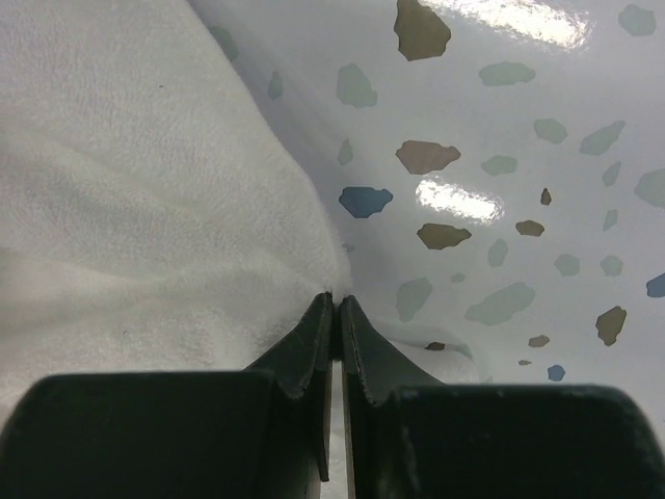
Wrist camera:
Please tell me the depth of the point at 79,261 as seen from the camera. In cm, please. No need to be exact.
Around 15 centimetres.
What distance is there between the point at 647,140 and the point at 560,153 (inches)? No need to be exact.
~1 inch
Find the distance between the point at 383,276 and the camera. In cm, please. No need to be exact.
Its depth is about 16 centimetres.
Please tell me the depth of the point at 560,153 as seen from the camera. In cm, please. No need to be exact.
14 centimetres from the camera.
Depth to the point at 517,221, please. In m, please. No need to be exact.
I'd estimate 0.15 metres.
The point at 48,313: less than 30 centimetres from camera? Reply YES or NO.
YES
